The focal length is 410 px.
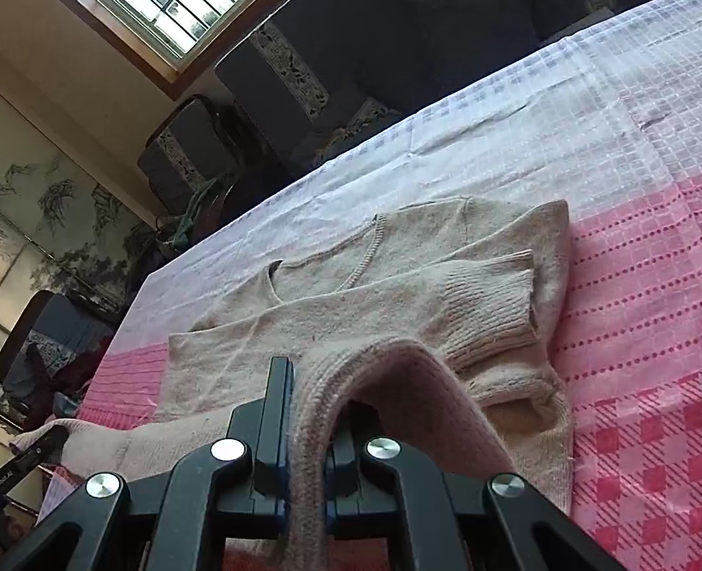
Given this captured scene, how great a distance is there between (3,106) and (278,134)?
162.2 cm

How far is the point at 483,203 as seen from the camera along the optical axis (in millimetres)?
320

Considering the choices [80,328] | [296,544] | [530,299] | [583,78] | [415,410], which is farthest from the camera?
[80,328]

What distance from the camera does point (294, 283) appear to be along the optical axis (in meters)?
0.441

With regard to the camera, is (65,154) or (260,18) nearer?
(260,18)

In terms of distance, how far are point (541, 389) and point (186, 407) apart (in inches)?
13.80

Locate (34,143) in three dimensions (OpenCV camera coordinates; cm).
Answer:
(-167.3, -75.3, 161.7)

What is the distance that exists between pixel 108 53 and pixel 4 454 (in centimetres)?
206.8

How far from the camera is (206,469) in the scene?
0.076m

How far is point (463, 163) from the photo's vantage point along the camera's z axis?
1.263 ft

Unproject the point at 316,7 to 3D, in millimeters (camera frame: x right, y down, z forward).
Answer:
(-87, -866, 1075)

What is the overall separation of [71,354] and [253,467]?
1.788 m

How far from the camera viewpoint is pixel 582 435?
0.592ft

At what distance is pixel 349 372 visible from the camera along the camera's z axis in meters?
0.104

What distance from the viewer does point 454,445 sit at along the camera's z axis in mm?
128

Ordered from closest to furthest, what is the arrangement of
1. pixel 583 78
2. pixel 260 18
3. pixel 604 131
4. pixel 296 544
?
pixel 296 544 < pixel 604 131 < pixel 583 78 < pixel 260 18

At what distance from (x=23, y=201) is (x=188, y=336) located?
6.337 feet

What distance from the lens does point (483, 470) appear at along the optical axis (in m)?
0.128

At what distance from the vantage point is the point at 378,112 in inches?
48.18

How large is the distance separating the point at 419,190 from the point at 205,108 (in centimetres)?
143.1

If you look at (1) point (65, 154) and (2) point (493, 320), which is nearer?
(2) point (493, 320)

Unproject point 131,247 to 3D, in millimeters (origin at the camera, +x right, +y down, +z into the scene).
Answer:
(-1213, -205, 2048)

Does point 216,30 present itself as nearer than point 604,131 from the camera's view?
No
